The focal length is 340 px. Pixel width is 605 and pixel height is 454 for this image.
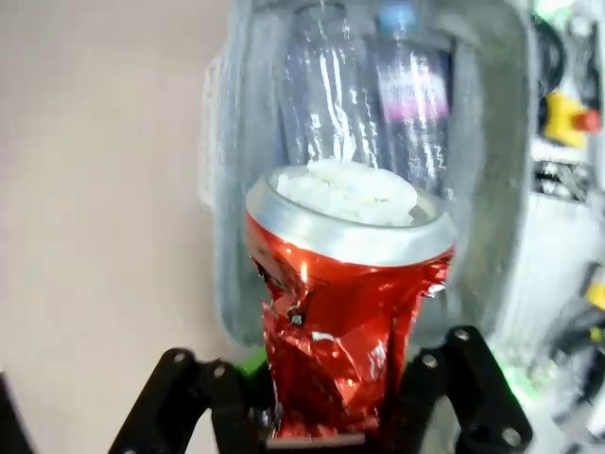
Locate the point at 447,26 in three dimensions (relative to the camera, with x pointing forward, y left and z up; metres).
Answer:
(0.253, -0.132, 0.187)

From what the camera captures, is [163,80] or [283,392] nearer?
[283,392]

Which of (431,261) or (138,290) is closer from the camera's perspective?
(431,261)

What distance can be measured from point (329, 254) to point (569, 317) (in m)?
0.722

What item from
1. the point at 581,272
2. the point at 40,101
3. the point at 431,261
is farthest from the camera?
the point at 581,272

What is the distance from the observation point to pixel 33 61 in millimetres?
245

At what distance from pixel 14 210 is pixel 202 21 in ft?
0.905

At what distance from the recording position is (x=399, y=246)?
8.6 cm

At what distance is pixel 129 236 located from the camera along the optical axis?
29.7cm

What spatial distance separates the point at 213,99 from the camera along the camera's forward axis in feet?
0.889

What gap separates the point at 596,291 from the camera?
0.500 metres

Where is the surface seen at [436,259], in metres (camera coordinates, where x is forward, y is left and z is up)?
(0.092, -0.038, -0.008)

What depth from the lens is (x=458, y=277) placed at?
0.305 metres

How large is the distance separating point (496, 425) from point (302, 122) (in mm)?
270

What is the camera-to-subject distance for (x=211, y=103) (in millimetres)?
280

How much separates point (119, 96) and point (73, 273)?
0.597 ft

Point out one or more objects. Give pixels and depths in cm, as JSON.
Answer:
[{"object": "red can", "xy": [348, 312], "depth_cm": 9.1}]

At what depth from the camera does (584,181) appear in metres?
0.375
